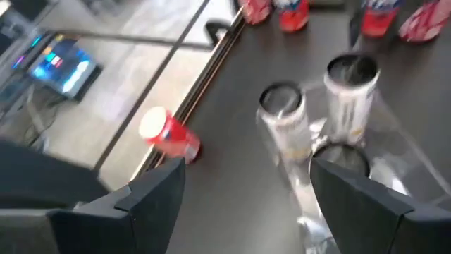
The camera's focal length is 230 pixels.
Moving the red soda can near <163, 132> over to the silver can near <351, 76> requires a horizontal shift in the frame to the right.
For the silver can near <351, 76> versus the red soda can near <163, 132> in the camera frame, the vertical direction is up.
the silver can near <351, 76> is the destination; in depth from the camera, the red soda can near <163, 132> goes closer
